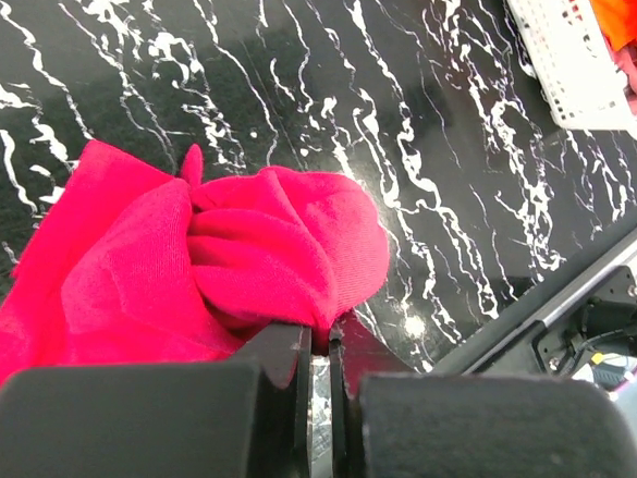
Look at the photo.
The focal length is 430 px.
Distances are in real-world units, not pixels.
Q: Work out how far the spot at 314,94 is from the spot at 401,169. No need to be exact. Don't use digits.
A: twelve centimetres
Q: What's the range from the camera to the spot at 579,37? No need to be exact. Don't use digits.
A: forty-three centimetres
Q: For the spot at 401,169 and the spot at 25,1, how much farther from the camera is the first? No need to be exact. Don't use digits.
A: twelve centimetres
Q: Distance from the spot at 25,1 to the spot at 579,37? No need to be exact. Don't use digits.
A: fifty centimetres
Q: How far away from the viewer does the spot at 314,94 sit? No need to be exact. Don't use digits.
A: forty centimetres
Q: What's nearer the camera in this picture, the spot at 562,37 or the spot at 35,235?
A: the spot at 35,235
